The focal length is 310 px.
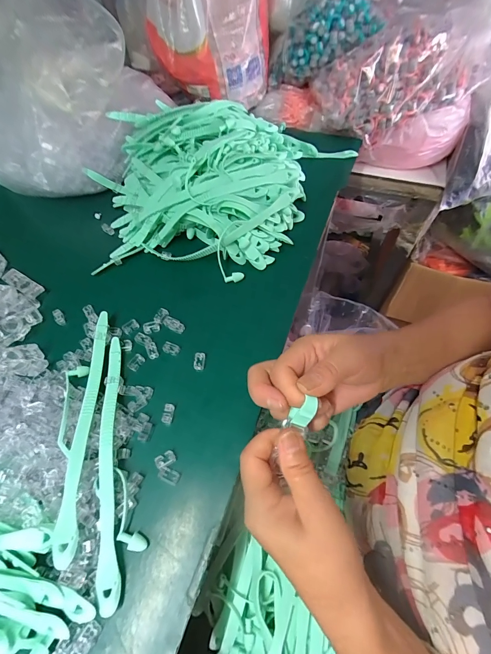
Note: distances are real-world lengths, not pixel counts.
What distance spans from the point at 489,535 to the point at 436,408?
3.88 inches

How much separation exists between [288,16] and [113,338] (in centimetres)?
64.0

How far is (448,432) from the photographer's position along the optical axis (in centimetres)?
25.6

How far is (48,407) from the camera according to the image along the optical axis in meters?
0.302

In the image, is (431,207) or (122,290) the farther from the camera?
(431,207)

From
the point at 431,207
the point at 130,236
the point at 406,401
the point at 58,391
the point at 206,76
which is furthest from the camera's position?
the point at 431,207

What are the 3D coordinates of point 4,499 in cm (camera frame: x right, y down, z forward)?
(-19.2, 13.8, 24.9)

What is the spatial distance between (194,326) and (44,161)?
315 mm

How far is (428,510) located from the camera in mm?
240

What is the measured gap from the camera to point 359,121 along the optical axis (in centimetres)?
53.1

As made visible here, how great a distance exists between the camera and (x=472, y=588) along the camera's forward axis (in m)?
0.200

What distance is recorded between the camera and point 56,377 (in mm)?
323

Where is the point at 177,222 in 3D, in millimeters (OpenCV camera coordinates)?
(-88, -136, 408)

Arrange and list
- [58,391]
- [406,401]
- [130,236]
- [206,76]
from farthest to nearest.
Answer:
[206,76] > [130,236] > [406,401] > [58,391]

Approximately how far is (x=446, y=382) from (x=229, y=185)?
0.313 meters

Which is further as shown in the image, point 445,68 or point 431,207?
point 431,207

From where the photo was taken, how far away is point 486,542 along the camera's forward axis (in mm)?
196

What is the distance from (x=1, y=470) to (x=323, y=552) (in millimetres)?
260

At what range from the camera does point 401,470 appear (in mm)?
279

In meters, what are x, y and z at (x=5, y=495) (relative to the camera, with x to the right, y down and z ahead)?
(-0.192, 0.135, 0.251)

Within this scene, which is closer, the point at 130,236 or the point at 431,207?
the point at 130,236

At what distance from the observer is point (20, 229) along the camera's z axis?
0.476 m

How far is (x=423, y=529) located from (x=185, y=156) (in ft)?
1.479
